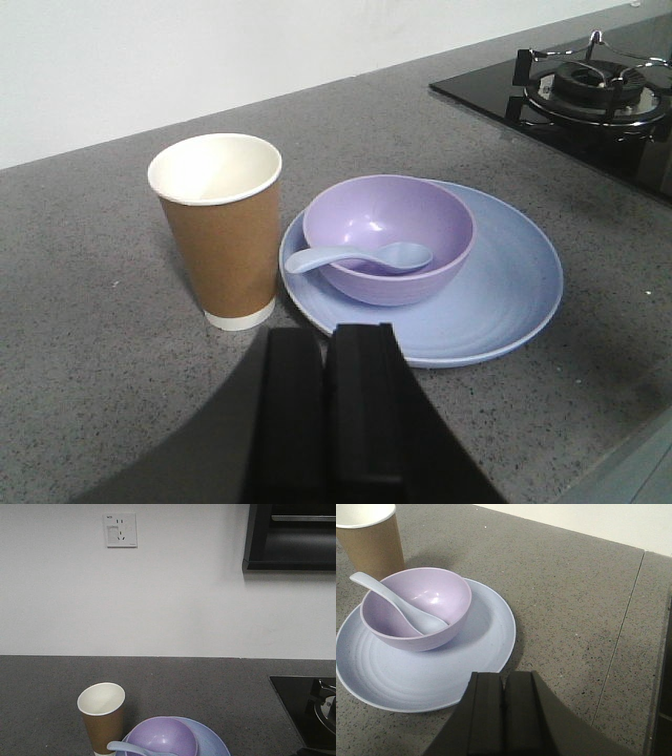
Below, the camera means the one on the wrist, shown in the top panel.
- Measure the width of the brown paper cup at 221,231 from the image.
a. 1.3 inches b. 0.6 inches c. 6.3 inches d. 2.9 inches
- d.
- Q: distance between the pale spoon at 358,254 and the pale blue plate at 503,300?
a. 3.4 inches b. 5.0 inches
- b.
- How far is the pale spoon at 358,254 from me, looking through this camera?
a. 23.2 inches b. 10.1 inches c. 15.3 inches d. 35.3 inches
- c.
